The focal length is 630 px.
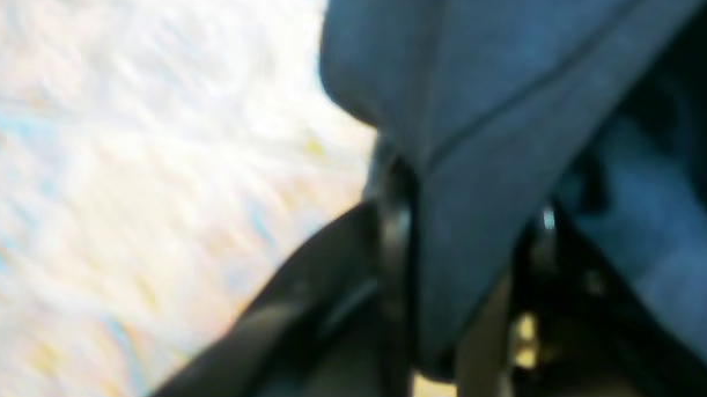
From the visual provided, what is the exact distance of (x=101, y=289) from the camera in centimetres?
32.3

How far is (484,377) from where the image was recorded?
0.093 meters

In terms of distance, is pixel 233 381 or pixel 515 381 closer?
pixel 233 381

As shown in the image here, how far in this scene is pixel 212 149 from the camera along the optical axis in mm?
322

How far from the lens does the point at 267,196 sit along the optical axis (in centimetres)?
30.1

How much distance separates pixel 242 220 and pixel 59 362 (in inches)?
4.35

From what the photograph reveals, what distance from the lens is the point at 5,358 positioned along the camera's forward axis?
33.4cm

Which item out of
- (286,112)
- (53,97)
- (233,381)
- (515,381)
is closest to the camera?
(233,381)

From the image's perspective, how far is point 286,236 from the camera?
0.290 m

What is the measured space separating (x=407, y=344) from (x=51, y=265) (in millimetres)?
292

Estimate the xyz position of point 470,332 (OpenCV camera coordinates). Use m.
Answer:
(0.018, 0.020, 0.092)

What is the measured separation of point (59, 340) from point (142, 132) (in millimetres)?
108

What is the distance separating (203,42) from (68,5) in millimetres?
105

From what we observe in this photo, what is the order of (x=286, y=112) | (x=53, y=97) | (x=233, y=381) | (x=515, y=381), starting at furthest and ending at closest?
(x=53, y=97)
(x=286, y=112)
(x=515, y=381)
(x=233, y=381)

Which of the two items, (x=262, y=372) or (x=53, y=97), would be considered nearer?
(x=262, y=372)

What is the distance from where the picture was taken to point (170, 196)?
324 millimetres

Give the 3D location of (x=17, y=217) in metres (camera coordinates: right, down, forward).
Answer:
(-0.171, 0.011, 0.362)

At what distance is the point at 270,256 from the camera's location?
0.290 metres

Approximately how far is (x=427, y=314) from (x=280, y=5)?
10.69 inches

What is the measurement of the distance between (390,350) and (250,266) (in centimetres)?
20.6

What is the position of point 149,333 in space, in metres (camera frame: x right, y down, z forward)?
(-0.090, 0.062, 0.303)

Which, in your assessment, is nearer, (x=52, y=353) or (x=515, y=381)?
(x=515, y=381)

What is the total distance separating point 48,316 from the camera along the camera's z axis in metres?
0.331
